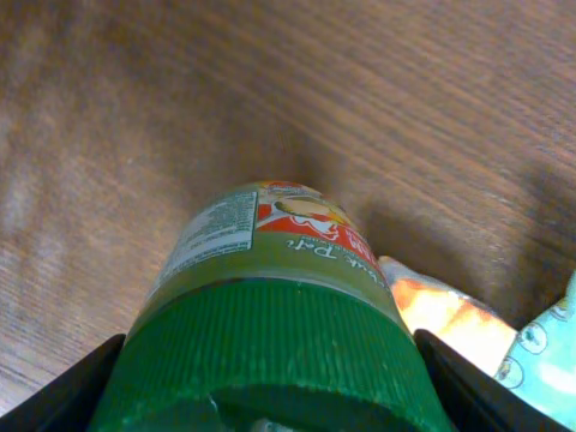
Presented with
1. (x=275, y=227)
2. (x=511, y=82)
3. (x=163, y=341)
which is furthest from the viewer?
(x=511, y=82)

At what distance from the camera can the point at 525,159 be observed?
162mm

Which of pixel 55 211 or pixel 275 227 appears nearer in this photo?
pixel 275 227

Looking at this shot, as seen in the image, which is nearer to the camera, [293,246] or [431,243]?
[293,246]

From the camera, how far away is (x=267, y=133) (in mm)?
164

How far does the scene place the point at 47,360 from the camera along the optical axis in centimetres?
17.7

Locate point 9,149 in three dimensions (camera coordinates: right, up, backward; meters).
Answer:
(-0.124, 0.030, -0.168)

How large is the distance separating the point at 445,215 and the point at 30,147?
18.3 centimetres

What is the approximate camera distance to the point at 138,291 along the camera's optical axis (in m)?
0.17

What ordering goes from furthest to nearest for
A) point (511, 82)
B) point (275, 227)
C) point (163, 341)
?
1. point (511, 82)
2. point (275, 227)
3. point (163, 341)

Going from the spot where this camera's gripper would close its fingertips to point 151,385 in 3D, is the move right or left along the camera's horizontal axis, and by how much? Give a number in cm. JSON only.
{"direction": "left", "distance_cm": 1.7}

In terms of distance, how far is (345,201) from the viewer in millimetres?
167

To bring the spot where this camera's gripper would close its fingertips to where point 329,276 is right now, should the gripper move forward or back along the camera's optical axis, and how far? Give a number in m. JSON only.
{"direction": "back", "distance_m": 0.020}

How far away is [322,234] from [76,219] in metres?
0.13

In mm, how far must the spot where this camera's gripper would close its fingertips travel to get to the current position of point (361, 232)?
85

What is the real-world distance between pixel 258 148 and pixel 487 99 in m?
0.10

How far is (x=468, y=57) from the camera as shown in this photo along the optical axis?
0.16m

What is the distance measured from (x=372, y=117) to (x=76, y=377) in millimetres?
138

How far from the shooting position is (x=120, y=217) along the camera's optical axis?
0.556 ft

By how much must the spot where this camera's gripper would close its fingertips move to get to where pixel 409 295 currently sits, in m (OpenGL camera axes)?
(0.055, 0.001, -0.069)

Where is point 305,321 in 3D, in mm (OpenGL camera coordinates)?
(3, -17, -64)

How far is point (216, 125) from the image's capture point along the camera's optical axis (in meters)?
0.17

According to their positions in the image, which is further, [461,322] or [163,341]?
[461,322]

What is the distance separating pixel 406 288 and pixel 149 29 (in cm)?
15.3

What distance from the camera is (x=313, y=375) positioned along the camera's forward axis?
0.184ft

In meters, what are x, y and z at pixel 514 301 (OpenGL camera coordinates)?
(0.096, -0.037, -0.168)
